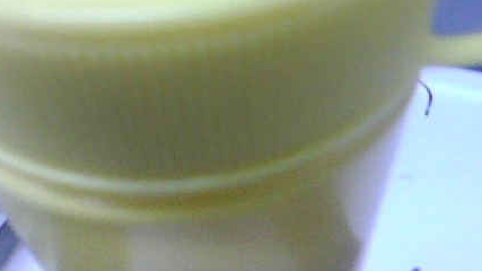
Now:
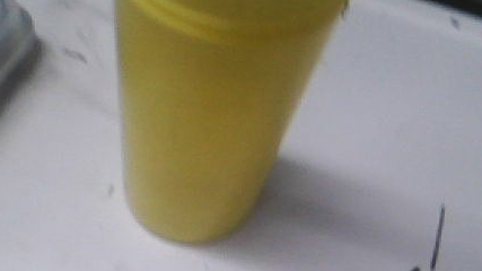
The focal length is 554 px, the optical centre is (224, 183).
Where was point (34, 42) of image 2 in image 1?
hidden
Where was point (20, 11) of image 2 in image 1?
hidden
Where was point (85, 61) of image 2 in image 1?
hidden
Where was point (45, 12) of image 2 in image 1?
hidden
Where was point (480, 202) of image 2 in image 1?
out of view
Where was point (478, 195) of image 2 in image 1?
out of view
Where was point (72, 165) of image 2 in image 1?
out of view
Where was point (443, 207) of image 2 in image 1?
out of view
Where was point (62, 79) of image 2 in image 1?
hidden
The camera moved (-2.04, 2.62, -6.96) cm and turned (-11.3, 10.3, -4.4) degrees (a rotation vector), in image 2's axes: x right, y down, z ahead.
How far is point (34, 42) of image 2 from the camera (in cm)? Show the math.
Same point in image 1: hidden, so can't triangulate
Depth by eye: about 29.5 cm
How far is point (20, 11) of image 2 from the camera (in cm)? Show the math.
Same point in image 1: hidden, so can't triangulate
Depth by eye: about 26.6 cm
